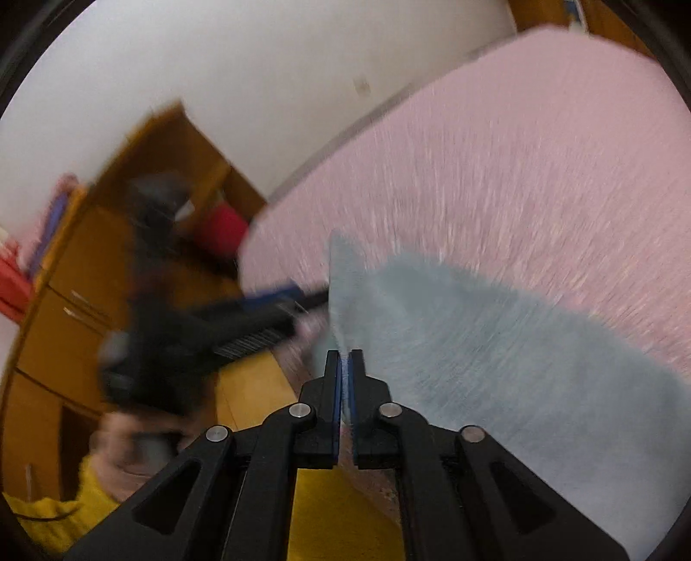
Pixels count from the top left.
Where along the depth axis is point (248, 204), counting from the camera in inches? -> roughly 45.4in
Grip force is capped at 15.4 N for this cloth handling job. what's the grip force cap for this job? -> The grip force cap is 15.4 N.
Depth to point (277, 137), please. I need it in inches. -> roughly 49.1in
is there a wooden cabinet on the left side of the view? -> Yes, there is
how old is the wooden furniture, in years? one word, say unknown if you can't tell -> Unknown
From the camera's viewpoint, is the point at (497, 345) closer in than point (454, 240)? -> yes
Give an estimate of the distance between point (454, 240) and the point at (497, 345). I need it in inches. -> roughly 4.1in
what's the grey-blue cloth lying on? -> A pink, fuzzy-looking surface
